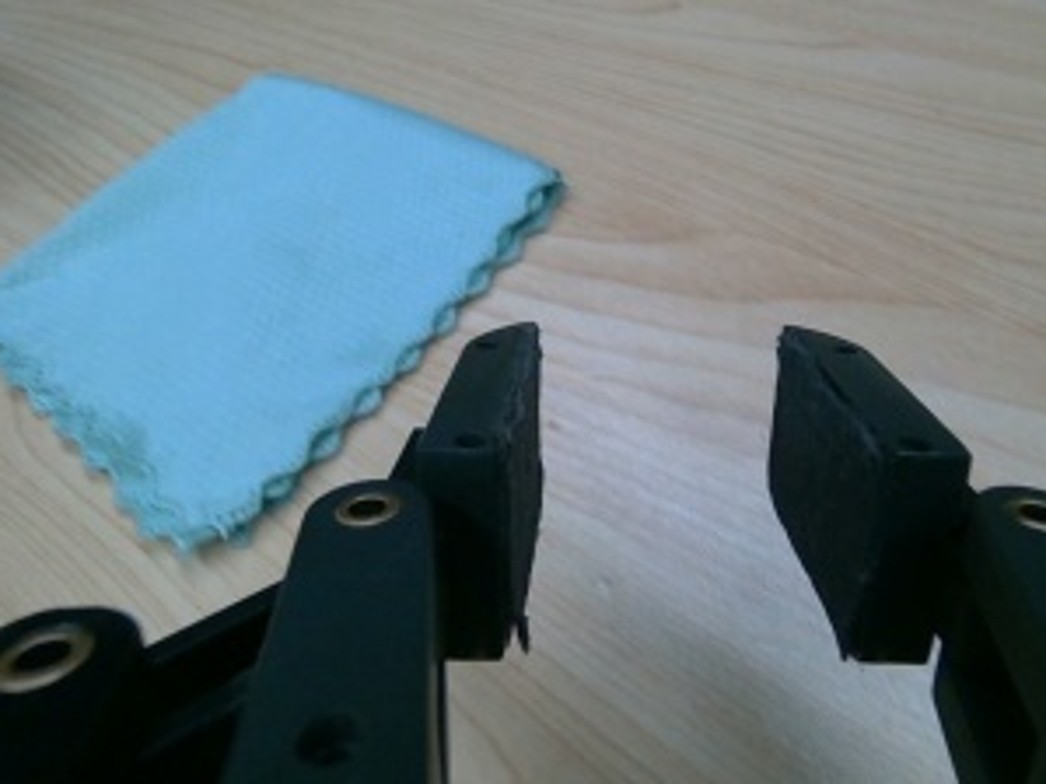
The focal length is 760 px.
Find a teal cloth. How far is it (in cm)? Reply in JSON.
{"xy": [208, 320], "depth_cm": 19.5}
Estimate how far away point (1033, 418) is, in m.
0.153
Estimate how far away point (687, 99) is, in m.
0.235
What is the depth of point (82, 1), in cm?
33.1
